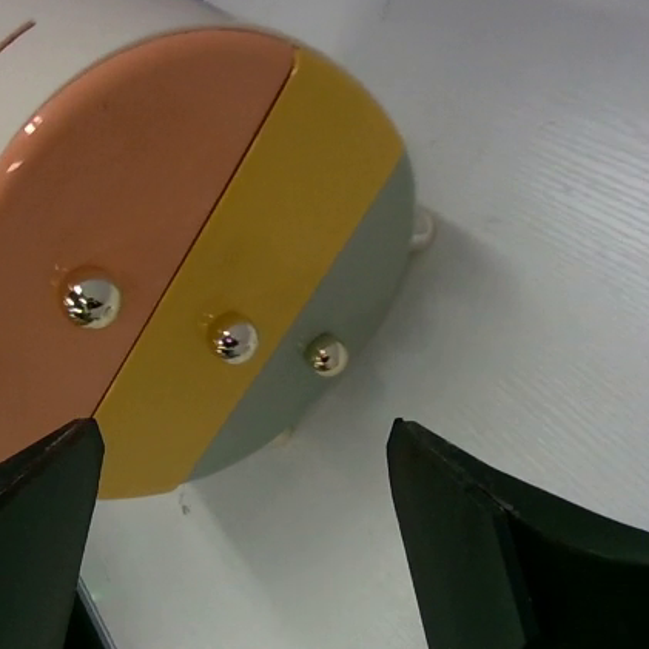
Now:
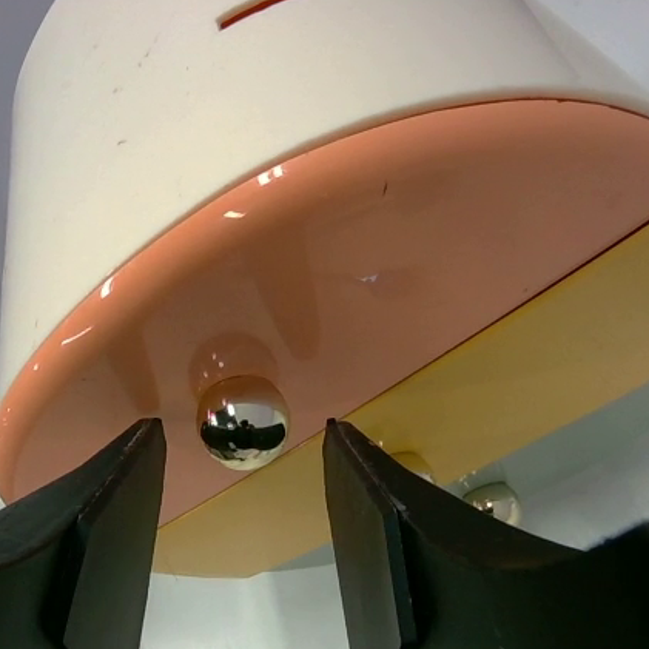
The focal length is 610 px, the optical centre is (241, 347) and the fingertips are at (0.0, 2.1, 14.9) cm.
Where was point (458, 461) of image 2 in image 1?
[274, 315]
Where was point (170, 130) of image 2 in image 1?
out of view
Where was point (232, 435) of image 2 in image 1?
[85, 306]
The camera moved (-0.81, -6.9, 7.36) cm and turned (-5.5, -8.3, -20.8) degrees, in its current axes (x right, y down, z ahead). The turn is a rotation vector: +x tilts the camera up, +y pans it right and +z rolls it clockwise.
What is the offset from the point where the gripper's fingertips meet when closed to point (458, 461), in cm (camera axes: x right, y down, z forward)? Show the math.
Same point in image 1: (274, 315)
Lens distortion: small
Without the rotation = (274, 315) rotated by (5.5, 8.3, 20.8) degrees = (383, 286)
Disparity in y = 286 - 461 = -175 px
Pixels from centre = 286 - 347 = -61 px
Depth = (focal length × move down - pixels from centre × move ahead) / disparity = (610 × (-6.9) - (-61) × 7.36) / (-175) = (-4209 - (-448.96)) / (-175) = -3760.04 / (-175) = 21.5 cm
Right of the camera = (x - centre x) × depth / focal length = (458 - 241) × 21.5 / 610 = 7.6 cm
Down from the camera = (y - centre y) × depth / focal length = (461 - 347) × 21.5 / 610 = 4.0 cm
From the fingertips = (right, down, depth) - fingertips = (7.6, 4.0, 21.5) - (0.0, 2.1, 14.9) = (7.6, 1.9, 6.6) cm
Between the fingers? no
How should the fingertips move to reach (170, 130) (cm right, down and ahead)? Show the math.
Same point in image 1: out of view, so can't triangulate
Depth by eye ≈ 13.6 cm
Right of the camera = (x - centre x) × depth / focal length = (170 - 241) × 13.6 / 610 = -1.6 cm
Down from the camera = (y - centre y) × depth / focal length = (130 - 347) × 13.6 / 610 = -4.8 cm
From the fingertips = (right, down, depth) - fingertips = (-1.6, -4.8, 13.6) - (0.0, 2.1, 14.9) = (-1.6, -6.9, -1.3) cm
Between the fingers? no
